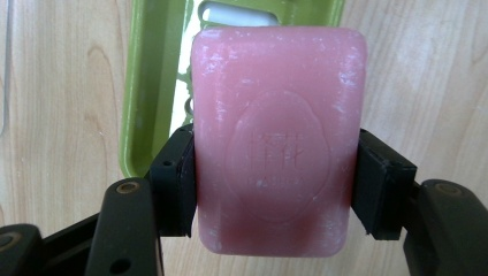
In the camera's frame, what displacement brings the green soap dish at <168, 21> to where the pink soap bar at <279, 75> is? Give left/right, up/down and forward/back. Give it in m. right 0.05; down 0.04; back 0.07
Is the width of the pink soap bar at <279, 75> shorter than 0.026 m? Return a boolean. false
